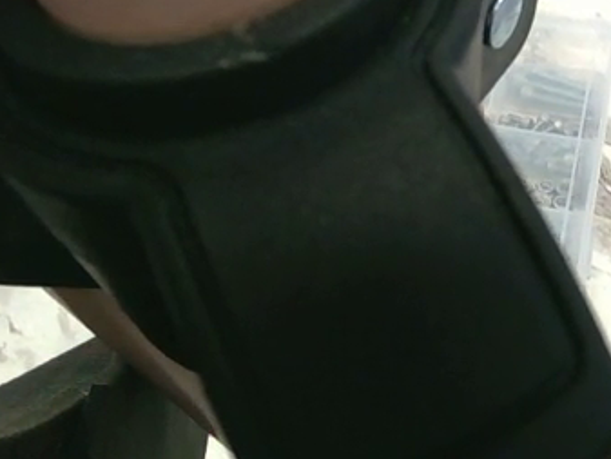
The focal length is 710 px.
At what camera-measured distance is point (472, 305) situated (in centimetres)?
4.9

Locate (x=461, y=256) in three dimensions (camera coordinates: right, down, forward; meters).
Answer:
(0.011, 0.002, 0.049)

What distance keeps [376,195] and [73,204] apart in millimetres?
22

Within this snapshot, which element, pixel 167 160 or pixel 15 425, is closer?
pixel 167 160

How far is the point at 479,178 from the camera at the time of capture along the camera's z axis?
0.05 m

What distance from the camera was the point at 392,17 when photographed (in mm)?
53

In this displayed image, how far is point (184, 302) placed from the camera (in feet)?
0.17

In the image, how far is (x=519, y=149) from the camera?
0.40m

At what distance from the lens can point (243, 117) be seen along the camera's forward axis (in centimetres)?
5.2

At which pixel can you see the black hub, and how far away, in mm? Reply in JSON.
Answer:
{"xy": [314, 202], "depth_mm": 51}

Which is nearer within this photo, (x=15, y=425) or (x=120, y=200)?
(x=120, y=200)

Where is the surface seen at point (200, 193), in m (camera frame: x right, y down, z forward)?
(-0.007, -0.003, 0.051)

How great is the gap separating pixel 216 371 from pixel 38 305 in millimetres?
416

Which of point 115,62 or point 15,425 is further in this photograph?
point 15,425

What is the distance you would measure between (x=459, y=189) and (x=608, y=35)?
1.604 ft

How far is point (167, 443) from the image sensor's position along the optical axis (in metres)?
0.11

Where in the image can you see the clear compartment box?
(557, 138)

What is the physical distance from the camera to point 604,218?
0.40 meters

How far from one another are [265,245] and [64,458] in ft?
0.14
